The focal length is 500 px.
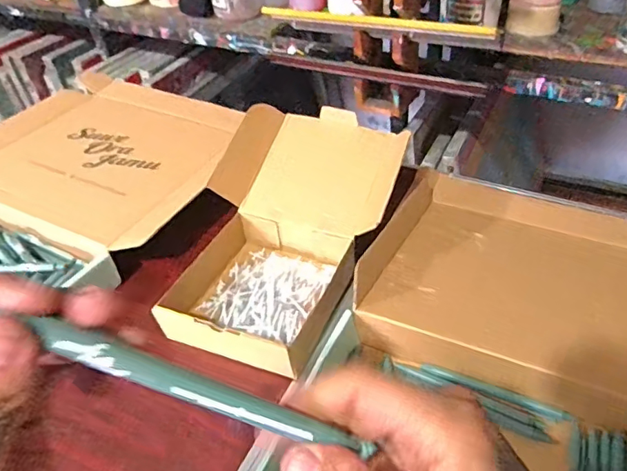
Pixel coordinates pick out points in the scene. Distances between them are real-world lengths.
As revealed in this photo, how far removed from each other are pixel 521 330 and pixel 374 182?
232mm

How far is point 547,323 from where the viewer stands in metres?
0.480

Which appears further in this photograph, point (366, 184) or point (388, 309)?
point (366, 184)

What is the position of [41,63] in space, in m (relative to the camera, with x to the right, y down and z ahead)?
(-0.607, -0.390, 1.206)

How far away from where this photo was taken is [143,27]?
1.044 m

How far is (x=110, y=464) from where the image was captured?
1.467 ft

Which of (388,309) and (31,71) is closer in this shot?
(388,309)

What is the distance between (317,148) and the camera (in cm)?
63.5

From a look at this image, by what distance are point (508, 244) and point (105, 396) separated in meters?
0.454

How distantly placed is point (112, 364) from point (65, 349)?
0.015 meters

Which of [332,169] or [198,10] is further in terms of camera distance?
[198,10]

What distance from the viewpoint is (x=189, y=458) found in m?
0.468

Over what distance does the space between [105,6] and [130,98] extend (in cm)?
40.9

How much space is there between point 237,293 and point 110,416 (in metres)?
0.176

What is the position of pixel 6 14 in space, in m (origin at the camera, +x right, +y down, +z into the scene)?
(-0.703, -0.516, 1.244)

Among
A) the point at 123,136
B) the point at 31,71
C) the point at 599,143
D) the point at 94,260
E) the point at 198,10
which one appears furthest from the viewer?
the point at 599,143

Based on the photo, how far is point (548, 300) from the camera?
0.515 metres

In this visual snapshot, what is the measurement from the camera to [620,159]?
1.400 meters

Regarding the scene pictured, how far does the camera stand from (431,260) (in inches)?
22.02

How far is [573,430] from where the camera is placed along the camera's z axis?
41.4 cm

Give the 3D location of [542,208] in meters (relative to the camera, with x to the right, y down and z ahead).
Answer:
(0.305, -0.036, 0.629)

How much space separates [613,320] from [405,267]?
8.69 inches

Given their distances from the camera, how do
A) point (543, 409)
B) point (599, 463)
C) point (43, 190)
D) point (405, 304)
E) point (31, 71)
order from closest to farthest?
point (599, 463), point (543, 409), point (405, 304), point (43, 190), point (31, 71)
